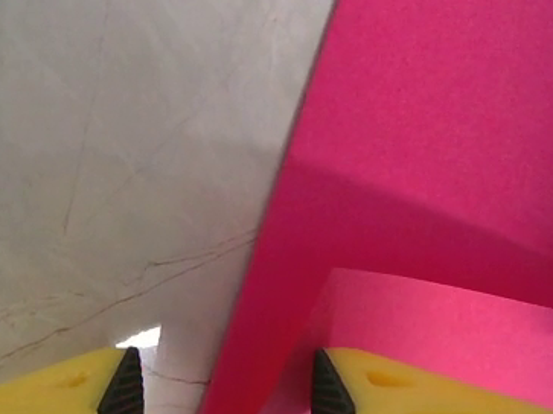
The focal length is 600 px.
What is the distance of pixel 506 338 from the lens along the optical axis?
13.0cm

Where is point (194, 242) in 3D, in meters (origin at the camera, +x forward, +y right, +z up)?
(0.101, -0.014, -0.006)

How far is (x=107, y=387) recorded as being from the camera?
0.076 metres

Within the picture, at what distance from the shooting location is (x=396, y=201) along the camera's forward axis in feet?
0.377

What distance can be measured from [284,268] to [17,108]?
5.4cm

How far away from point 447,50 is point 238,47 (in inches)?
1.68

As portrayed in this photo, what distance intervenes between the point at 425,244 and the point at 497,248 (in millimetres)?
17

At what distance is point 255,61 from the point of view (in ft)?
0.322

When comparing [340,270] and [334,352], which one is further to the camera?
[340,270]

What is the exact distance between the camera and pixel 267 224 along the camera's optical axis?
107 mm

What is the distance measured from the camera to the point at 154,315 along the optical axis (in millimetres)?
101

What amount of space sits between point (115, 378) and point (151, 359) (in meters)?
0.025

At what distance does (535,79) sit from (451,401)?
76mm

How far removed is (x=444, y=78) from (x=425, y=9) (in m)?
0.013

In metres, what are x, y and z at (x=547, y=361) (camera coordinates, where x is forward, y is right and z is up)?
(0.133, 0.056, -0.032)

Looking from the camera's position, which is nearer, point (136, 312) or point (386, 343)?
point (136, 312)

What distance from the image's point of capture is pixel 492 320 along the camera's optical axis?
0.419 ft

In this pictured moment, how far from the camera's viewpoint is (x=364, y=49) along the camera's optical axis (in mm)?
108

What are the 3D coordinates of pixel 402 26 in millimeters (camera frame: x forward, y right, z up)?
(110, 23, 33)

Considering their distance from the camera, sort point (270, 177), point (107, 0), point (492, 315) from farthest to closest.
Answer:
point (492, 315), point (270, 177), point (107, 0)

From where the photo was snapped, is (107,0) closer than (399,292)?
Yes

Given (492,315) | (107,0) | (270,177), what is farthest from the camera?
(492,315)

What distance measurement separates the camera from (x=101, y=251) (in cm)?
9.2
